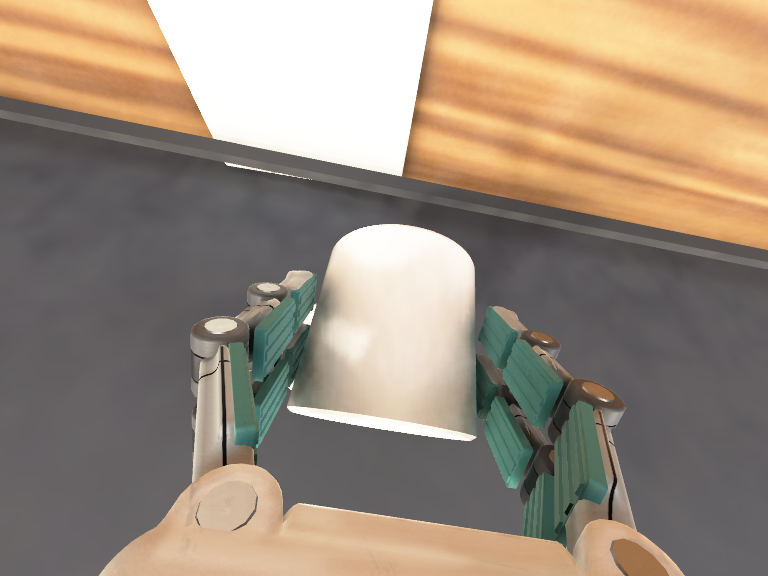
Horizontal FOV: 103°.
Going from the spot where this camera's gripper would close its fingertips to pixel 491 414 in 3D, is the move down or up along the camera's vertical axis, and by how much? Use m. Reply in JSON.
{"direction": "down", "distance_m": 0.027}

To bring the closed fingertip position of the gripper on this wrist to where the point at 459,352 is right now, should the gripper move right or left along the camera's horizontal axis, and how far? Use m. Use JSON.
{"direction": "right", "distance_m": 0.027}

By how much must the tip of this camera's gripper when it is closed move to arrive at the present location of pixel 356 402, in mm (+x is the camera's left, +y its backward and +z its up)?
(15, 35, -14)

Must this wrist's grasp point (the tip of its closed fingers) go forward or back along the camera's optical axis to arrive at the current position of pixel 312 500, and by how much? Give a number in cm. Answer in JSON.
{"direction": "forward", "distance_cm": 8.1}

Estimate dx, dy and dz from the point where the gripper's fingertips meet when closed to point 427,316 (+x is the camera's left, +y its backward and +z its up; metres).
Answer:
(-0.013, 0.018, 0.015)

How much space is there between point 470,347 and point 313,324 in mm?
75

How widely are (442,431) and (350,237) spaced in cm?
9.8

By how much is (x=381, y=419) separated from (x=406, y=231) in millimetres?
84

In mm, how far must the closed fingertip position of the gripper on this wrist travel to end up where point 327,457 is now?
150

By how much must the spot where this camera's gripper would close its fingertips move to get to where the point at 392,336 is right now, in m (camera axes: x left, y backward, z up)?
(0.002, 0.024, 0.008)

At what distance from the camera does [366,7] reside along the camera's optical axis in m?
0.202

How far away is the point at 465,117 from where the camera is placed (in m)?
0.274

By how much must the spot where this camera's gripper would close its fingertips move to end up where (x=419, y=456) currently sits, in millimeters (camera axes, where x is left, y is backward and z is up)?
(-24, -102, -110)

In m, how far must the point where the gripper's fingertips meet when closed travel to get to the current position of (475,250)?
0.232

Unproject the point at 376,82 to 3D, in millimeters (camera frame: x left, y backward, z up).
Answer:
(6, -243, 164)

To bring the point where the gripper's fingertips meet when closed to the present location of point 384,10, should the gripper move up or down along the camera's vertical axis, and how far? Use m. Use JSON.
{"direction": "up", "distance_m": 0.211}

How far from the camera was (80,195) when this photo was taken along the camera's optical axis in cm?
31.3

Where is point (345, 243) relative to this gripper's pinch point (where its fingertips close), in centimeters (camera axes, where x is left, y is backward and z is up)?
(2.5, -1.1, 5.0)

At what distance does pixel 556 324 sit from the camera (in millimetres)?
317

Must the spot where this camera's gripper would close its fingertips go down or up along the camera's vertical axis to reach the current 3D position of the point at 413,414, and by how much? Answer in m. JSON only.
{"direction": "down", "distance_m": 0.018}
